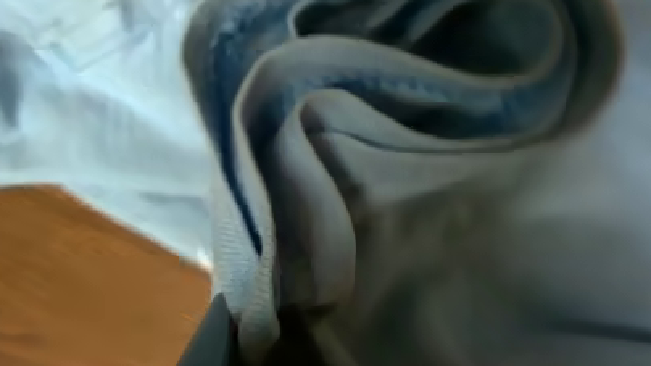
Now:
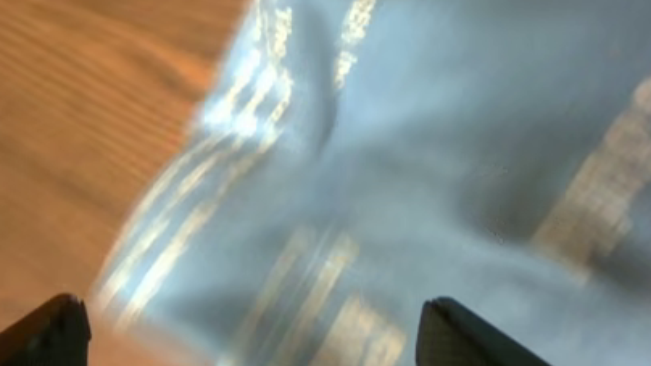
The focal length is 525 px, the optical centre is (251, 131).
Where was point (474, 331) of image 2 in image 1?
on the gripper
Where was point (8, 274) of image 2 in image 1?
[26, 308]
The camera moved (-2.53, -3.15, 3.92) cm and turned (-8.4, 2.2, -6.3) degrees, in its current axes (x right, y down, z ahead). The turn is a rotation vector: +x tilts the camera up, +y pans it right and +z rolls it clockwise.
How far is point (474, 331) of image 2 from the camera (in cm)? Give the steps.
Same point in image 1: it moves with the camera, so can't triangulate
Estimated depth ≈ 7.6 cm
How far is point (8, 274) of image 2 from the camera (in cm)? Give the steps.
Same point in image 1: (26, 308)
Lens distortion: small
Corrected for the turn = (26, 308) rotated by (8.4, -2.2, 6.3) degrees = (-4, 202)
Parallax in y = 202 − 274 = -72 px
Pixels from centre = 202 − 131 = 71 px
Depth = (focal length × move down − pixels from centre × move ahead) ÷ parallax = (525 × (-3.15) − 71 × 3.92) ÷ (-72) = (-1653.75 − 278.32) ÷ (-72) = -1932.07 ÷ (-72) = 26.8 cm
